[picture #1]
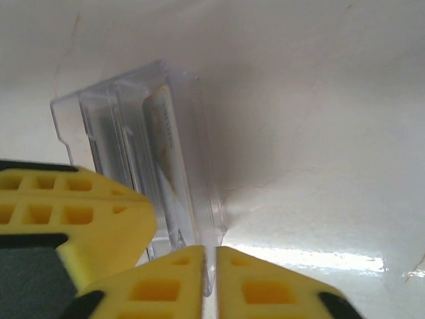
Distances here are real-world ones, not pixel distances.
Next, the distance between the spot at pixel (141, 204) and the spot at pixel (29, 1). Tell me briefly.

I get 21.7 cm.

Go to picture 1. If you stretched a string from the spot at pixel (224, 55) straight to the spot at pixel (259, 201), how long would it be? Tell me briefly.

Just about 8.8 cm.

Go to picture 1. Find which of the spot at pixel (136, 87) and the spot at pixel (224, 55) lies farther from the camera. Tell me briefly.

The more distant is the spot at pixel (224, 55).

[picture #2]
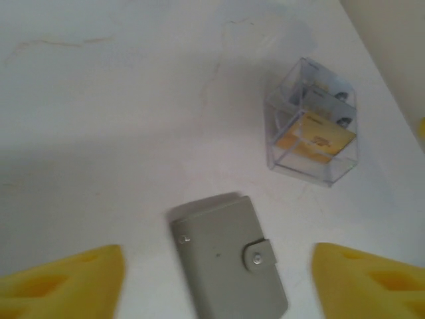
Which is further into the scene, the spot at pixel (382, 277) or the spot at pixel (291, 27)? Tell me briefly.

The spot at pixel (291, 27) lies farther out.

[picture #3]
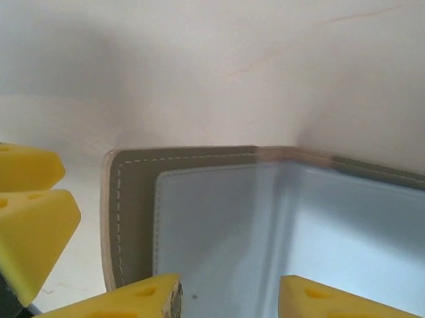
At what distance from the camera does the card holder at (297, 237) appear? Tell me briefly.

Maybe 14.6 cm.

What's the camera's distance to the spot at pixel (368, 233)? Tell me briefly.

Somewhere near 13.0 cm.

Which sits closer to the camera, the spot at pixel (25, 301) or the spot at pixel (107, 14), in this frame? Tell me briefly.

The spot at pixel (25, 301).

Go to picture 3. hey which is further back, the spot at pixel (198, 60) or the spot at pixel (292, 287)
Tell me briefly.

The spot at pixel (198, 60), I'd say.

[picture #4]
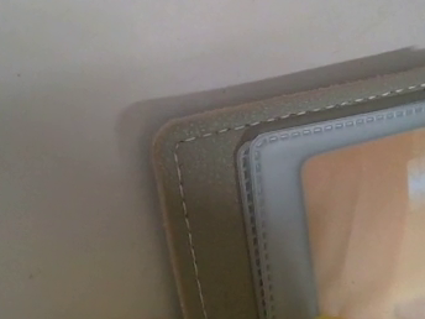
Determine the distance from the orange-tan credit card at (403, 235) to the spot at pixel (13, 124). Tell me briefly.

Close to 7.7 cm.

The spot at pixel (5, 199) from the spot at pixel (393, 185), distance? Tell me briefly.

Roughly 7.1 cm.

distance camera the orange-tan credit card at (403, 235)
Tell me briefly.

Roughly 9.9 cm from the viewpoint.

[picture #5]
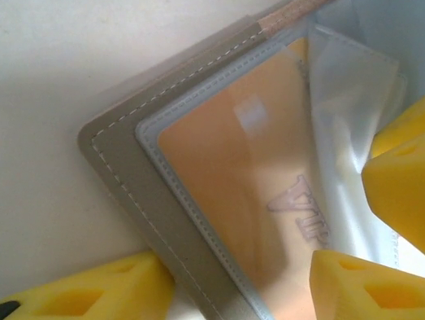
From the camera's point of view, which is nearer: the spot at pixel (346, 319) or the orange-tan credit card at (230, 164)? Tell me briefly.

The spot at pixel (346, 319) is nearer the lens.

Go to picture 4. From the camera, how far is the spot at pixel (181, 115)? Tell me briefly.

8.5 cm or so.

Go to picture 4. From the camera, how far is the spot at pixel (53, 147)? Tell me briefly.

Roughly 7.9 cm from the viewpoint.

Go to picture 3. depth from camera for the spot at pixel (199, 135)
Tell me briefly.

The camera is 17.3 cm from the spot at pixel (199, 135).

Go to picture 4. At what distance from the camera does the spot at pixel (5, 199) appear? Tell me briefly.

Depth: 7.8 cm.

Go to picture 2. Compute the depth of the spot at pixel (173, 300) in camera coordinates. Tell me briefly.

It's about 18.6 cm away.

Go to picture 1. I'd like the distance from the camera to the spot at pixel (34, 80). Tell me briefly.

24.5 cm from the camera.

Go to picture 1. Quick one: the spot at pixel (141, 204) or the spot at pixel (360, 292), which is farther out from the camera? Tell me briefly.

The spot at pixel (360, 292), I'd say.

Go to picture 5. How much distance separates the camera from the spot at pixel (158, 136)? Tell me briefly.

It's about 8.4 cm away.

